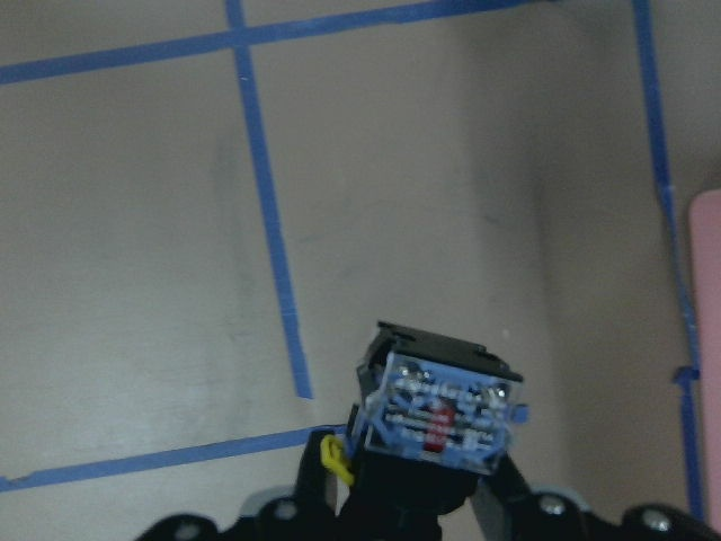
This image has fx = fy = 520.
### What's the range from the camera to the spot at x=684, y=372? Answer in a sentence.
Along the camera's viewing axis, the spot at x=684, y=372 is 32.3 centimeters out.

### Tell me if the spot at x=349, y=473 is farther away than the spot at x=270, y=373.
no

### How far is the spot at x=270, y=373 away from the spot at x=78, y=237? Answer in a sentence.
The vector from the spot at x=270, y=373 to the spot at x=78, y=237 has a length of 13.6 centimeters.

### What depth does the camera see the spot at x=78, y=237 at? Answer in a sentence.
From the lens, the spot at x=78, y=237 is about 30.0 centimeters away.

### distance camera the spot at x=564, y=424
Answer in a sentence.
From the look of it, the spot at x=564, y=424 is 32.3 centimeters from the camera.

### i need the depth for the spot at x=521, y=136
Answer in a sentence.
From the lens, the spot at x=521, y=136 is about 30.5 centimeters away.

### Looking at this photo, what's the depth of the spot at x=24, y=326? Answer in a sentence.
The spot at x=24, y=326 is at a depth of 30.4 centimeters.

